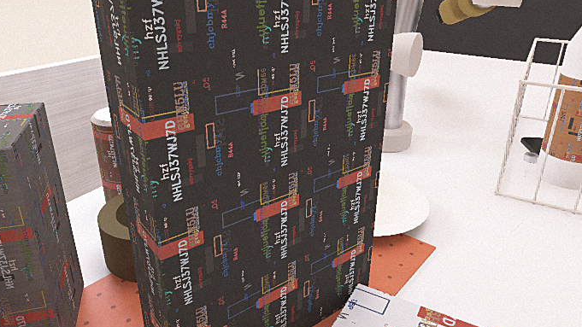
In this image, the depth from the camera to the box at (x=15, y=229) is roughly 27.9 cm.
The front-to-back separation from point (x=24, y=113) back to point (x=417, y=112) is 57.0 cm.
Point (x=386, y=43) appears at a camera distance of 30.3 cm.
